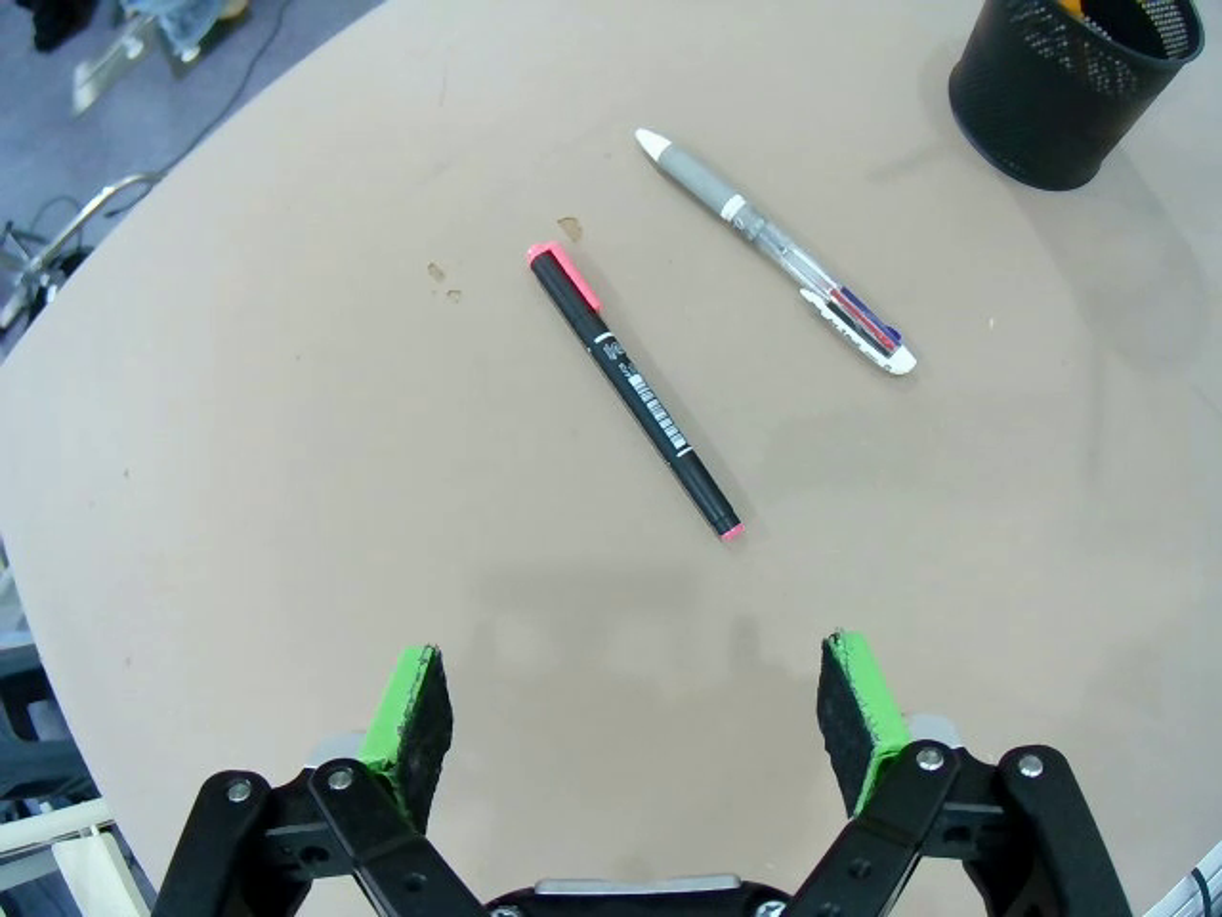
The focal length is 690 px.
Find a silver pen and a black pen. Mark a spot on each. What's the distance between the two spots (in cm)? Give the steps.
Silver pen: at (875, 339), depth ≈ 23.6 cm
Black pen: at (548, 262), depth ≈ 25.6 cm
Gap across the image ≈ 12.4 cm
Depth gap = 25.6 - 23.6 = 2.0 cm
Distance = √(gap across the image² + depth gap²) = √(12.4² + 2.0²) = 12.6 cm
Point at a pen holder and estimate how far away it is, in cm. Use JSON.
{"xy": [1051, 81], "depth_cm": 18.1}
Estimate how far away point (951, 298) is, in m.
0.239
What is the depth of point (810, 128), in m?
0.256
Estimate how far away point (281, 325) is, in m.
0.281
